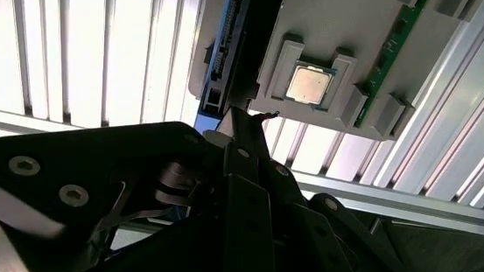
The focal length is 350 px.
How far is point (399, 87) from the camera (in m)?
0.311
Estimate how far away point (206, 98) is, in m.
0.172
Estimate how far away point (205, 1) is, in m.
0.284
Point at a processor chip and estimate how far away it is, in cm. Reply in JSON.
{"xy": [310, 81], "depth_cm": 30.1}
